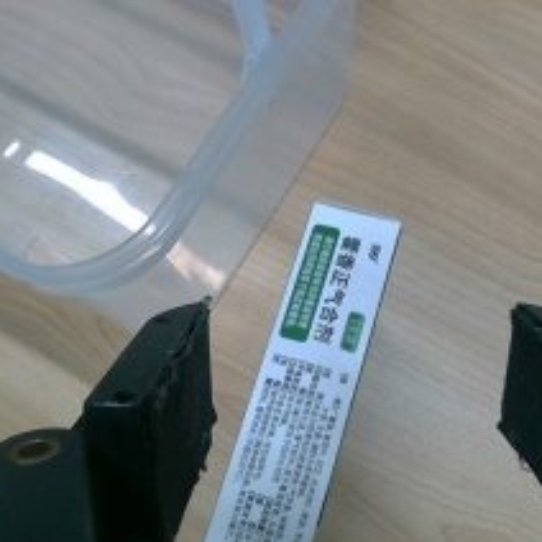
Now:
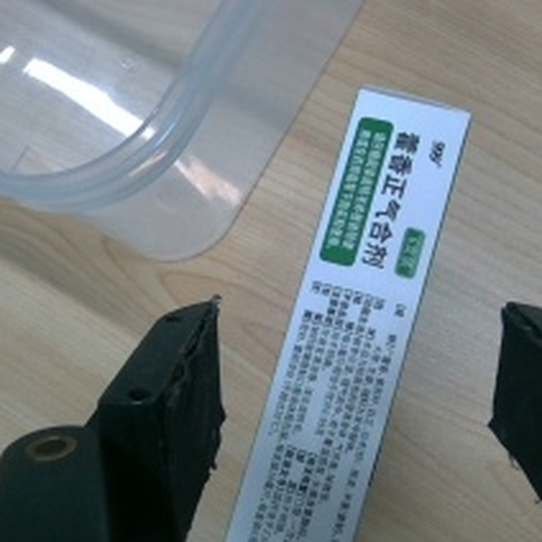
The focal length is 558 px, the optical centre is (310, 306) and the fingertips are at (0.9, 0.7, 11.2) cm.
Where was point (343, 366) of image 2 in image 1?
[296, 423]
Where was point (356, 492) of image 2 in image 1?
[306, 532]
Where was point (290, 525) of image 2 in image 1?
out of view
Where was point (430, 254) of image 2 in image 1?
[369, 333]
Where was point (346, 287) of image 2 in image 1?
[300, 359]
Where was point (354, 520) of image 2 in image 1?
out of view
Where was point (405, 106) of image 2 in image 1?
[350, 216]
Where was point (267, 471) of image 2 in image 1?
[231, 513]
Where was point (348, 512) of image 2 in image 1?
out of view
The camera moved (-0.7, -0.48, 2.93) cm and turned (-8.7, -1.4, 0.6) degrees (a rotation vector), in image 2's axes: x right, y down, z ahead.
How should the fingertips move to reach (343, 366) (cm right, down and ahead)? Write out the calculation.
In image 1: (296, 423)
Lens distortion: small
Corrected for the turn = (296, 423) rotated by (8.7, 1.4, -0.6) degrees = (311, 337)
Parallax in x = 311 - 343 = -32 px
Pixels from centre = 311 - 310 = 1 px
Depth = (focal length × move right - pixels from centre × move ahead) / parallax = (558 × (-0.7) - 1 × 2.93) / (-32) = (-390.6 - 2.93) / (-32) = -393.53 / (-32) = 12.3 cm
Right of the camera = (x - centre x) × depth / focal length = (343 - 310) × 12.3 / 558 = 0.7 cm
Down from the camera = (y - centre y) × depth / focal length = (366 - 306) × 12.3 / 558 = 1.3 cm
From the fingertips = (right, down, depth) - fingertips = (0.7, 1.3, 12.3) - (0.9, 0.7, 11.2) = (-0.2, 0.6, 1.1) cm
Between the fingers? maybe
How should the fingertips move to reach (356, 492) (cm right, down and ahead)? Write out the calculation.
In image 1: (306, 532)
Lens distortion: small
Corrected for the turn = (306, 532) rotated by (8.7, 1.4, -0.6) degrees = (321, 438)
Parallax in y = 438 - 492 = -54 px
Pixels from centre = 438 - 306 = 132 px
Depth = (focal length × move down - pixels from centre × move ahead) / parallax = (558 × (-0.48) - 132 × 2.93) / (-54) = (-267.84 - 386.76) / (-54) = -654.6 / (-54) = 12.1 cm
Right of the camera = (x - centre x) × depth / focal length = (356 - 310) × 12.1 / 558 = 1.0 cm
Down from the camera = (y - centre y) × depth / focal length = (492 - 306) × 12.1 / 558 = 4.0 cm
From the fingertips = (right, down, depth) - fingertips = (1.0, 4.0, 12.1) - (0.9, 0.7, 11.2) = (0.1, 3.3, 0.9) cm
Between the fingers? no
